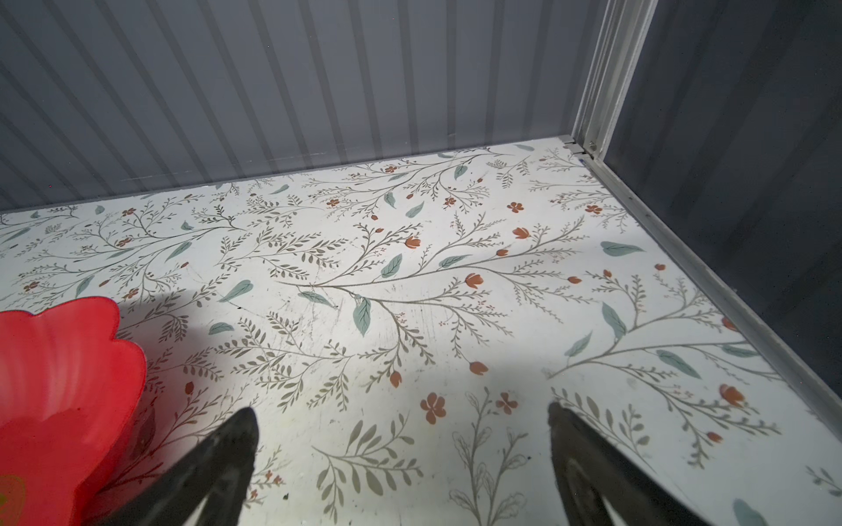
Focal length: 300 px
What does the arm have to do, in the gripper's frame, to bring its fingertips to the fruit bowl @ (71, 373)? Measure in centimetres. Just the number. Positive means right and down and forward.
[-24.6, 8.3, 9.9]
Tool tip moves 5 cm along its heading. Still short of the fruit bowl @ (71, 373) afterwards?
Yep.
